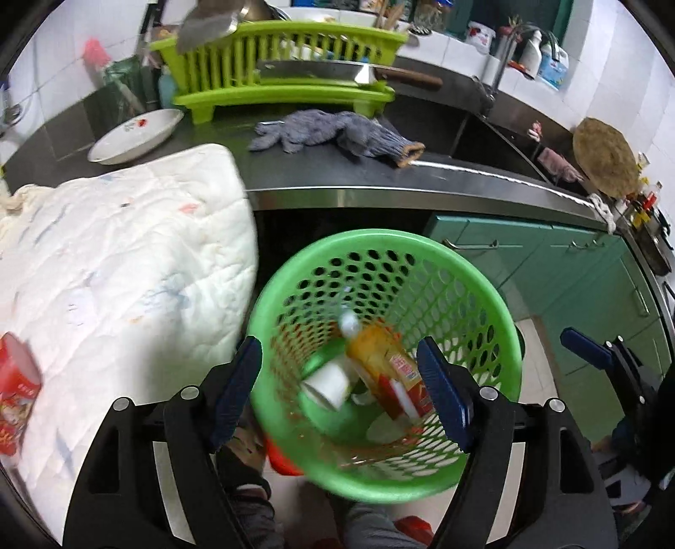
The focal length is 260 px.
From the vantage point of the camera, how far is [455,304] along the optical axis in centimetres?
29.8

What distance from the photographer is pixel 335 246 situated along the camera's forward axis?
269mm

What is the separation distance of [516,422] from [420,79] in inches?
17.73

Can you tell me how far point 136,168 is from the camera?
0.248 m

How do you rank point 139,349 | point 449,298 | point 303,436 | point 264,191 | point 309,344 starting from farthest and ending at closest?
point 309,344 → point 449,298 → point 264,191 → point 303,436 → point 139,349

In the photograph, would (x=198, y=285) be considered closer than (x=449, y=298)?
Yes

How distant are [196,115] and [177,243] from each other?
29.7cm

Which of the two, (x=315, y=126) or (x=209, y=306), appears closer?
(x=209, y=306)

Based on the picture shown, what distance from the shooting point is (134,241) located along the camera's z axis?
0.606 feet

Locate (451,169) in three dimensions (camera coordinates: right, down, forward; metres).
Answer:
(0.173, -0.159, 0.352)

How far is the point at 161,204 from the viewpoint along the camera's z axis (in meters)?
0.213

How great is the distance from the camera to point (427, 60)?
1.756 ft

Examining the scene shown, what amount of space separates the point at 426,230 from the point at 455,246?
2.29 inches

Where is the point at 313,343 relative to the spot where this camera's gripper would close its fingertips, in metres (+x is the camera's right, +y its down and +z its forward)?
(-0.040, 0.074, 0.256)

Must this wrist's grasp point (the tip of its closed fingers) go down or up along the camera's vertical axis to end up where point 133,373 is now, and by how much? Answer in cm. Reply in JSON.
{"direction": "down", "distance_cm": 3.6}

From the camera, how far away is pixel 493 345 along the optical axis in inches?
9.71

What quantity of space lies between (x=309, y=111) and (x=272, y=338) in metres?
0.302

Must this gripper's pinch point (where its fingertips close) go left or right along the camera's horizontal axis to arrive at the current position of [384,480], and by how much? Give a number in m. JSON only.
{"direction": "right", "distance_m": 0.036}

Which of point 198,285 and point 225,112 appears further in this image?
point 225,112

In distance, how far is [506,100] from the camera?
0.611 metres

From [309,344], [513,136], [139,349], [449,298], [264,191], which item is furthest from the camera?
[513,136]

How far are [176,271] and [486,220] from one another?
430mm

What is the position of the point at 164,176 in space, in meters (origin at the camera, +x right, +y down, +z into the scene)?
(-0.204, -0.112, 0.238)

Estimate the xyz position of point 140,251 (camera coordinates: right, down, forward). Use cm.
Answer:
(-17.5, -1.9, 18.0)

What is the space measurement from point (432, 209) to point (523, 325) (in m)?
1.121

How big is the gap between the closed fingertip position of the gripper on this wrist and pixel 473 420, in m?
0.080

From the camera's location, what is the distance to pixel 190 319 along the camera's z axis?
209 mm
